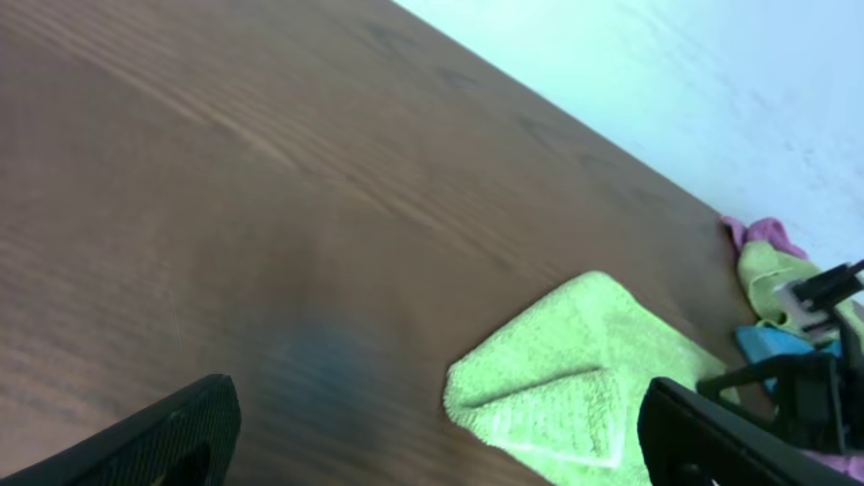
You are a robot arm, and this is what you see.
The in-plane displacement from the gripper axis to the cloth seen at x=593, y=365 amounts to 12.3 cm right and 16.0 cm down.
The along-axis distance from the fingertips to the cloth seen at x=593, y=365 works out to 19.2 cm.
